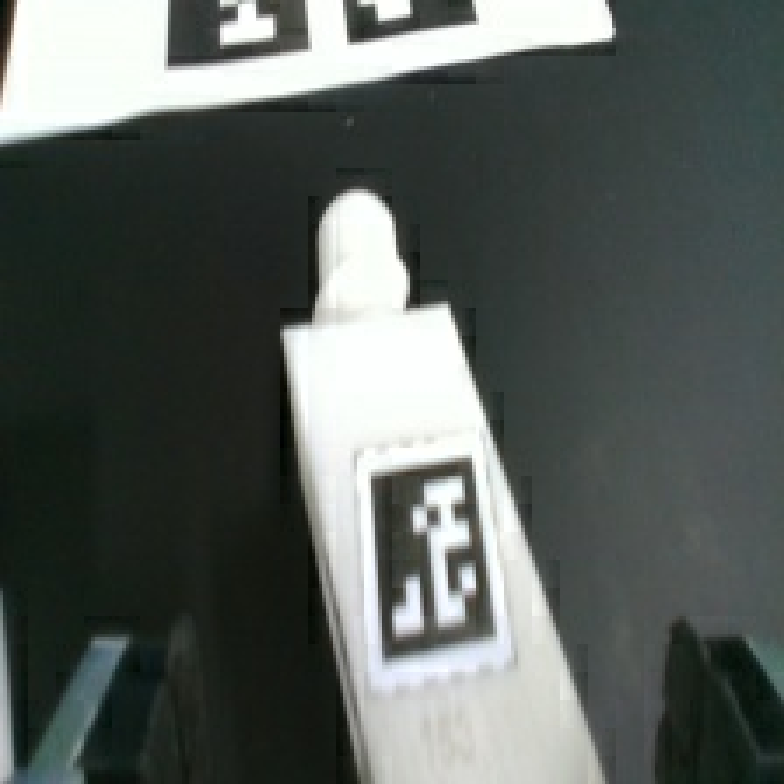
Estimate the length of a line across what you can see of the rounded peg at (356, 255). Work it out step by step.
Physical size ~ 2.1 cm
Edges: (316, 255), (397, 255)
Size in the image = 397 - 316 = 81 px
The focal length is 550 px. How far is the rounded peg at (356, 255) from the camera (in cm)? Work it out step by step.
Depth = focal length * physical size / size in the image = 550 * 2.1 / 81 = 14.3 cm
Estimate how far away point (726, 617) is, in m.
0.136
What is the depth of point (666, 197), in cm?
18.1
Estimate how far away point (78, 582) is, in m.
0.132
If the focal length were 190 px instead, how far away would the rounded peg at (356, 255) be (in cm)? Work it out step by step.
Depth = focal length * physical size / size in the image = 190 * 2.1 / 81 = 4.9 cm
